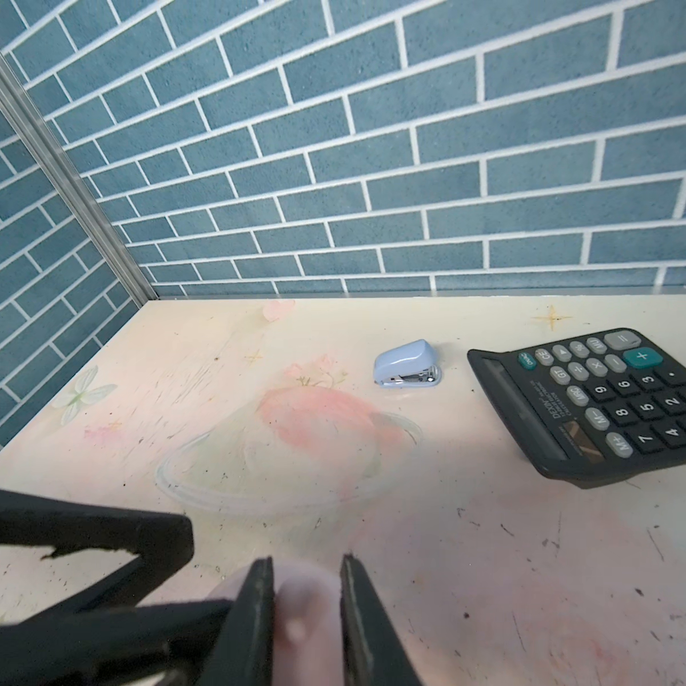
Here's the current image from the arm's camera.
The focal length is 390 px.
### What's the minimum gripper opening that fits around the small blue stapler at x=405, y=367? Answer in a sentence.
The small blue stapler at x=405, y=367 is roughly 5.8 cm across.

